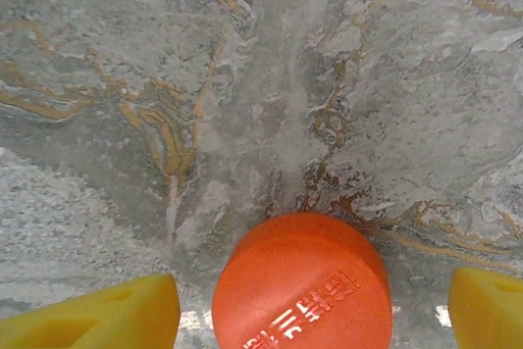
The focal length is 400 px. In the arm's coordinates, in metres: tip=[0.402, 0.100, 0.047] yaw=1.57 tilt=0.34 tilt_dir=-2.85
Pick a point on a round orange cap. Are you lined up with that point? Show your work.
Round orange cap: pixel (302, 301)
Going straight down, the gripper lands at: (317, 268)
Error right in the image ~ -0.005 m
Error up in the image ~ -0.010 m
Image right, in the arm's axes = (cos(yaw), sin(yaw)) = (cos(1.57), sin(1.57)) = (0.001, 1.000)
Image up, in the arm's axes = (-sin(yaw), cos(yaw)) = (-1.000, 0.001)
Move = error right * image right + error up * image up = -0.005 * (0.001, 1.000) + (-0.010) * (-1.000, 0.001) = (0.010, -0.005) m
Target = tip + move = (0.402, 0.100) + (0.010, -0.005) = (0.412, 0.095) m
Distance to move = sqrt(0.010**2 + (-0.005)**2) = 0.011 m
Lined up (within 0.02 m)? 0.011 < 0.02, so yes
